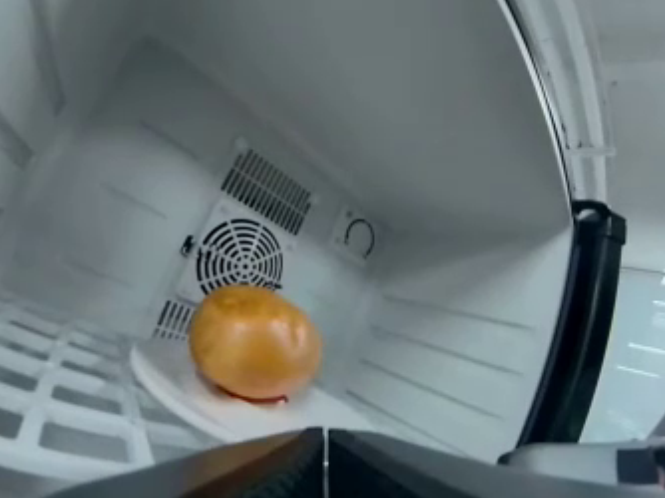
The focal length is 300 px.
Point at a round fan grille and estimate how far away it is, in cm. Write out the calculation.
Location: (239, 251)
Opposite edges: (198, 257), (282, 252)
Size in the image = sqrt((282 - 198)**2 + (257 - 252)**2) = 84 px
True size ~ 7.7 cm
Distance = focal length * true size / size in the image = 300 * 7.7 / 84 = 27.5 cm
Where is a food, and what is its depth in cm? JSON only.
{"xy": [239, 327], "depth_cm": 14.2}
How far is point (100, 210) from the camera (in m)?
0.184
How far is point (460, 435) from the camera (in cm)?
23.8
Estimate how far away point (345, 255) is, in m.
0.338
